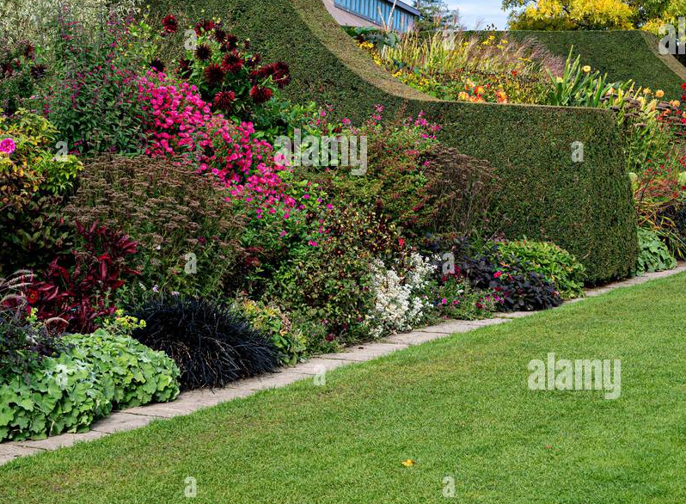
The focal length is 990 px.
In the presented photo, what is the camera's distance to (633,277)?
11.5 meters

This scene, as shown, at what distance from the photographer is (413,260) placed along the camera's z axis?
30.7 feet

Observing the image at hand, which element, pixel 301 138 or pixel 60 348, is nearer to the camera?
pixel 60 348

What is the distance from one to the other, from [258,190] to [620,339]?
322 cm

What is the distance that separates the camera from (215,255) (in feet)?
24.6

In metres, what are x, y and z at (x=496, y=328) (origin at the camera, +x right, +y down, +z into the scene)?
(1.29, 0.64, 8.48)

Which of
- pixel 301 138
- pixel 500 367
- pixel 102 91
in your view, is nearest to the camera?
pixel 500 367

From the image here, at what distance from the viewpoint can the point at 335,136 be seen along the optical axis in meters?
9.92

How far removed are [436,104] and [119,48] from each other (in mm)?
3529

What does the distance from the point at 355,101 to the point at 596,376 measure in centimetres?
527

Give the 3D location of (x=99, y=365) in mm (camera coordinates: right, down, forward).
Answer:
(-1437, 665, 5883)

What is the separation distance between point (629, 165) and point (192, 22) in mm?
6264

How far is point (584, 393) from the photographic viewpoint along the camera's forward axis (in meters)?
6.24

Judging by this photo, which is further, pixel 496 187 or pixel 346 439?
pixel 496 187

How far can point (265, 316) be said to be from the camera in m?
7.42

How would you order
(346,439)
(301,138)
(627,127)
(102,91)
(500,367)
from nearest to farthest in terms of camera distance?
1. (346,439)
2. (500,367)
3. (102,91)
4. (301,138)
5. (627,127)

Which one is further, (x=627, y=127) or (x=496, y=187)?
(x=627, y=127)

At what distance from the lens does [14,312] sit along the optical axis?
228 inches

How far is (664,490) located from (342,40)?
8.01 meters

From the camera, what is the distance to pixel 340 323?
8.04 metres

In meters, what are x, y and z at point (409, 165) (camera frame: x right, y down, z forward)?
(0.63, -0.82, 9.44)

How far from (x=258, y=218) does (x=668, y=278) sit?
5.35 metres

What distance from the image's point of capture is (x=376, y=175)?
9.46 meters
